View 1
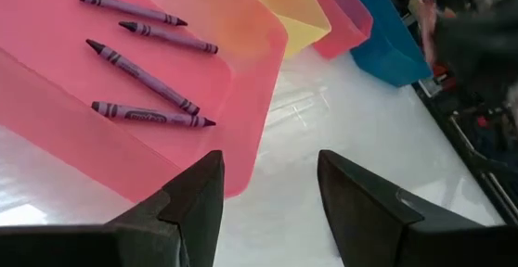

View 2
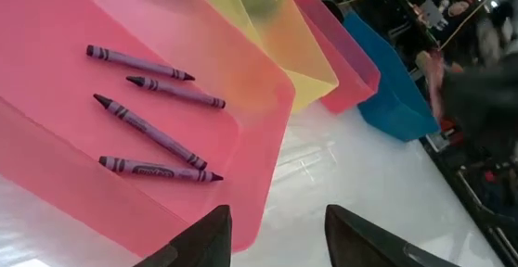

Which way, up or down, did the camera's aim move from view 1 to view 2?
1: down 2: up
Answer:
2
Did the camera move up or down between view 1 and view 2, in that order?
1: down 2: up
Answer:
2
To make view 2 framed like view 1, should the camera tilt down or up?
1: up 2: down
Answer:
2
